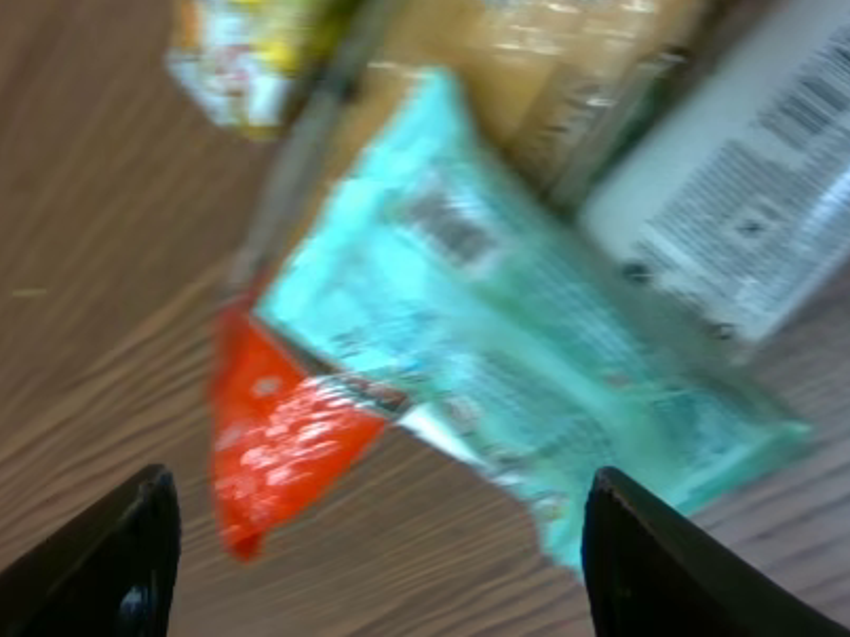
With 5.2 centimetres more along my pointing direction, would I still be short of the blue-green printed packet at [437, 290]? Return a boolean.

True

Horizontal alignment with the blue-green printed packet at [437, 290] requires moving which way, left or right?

That's right.

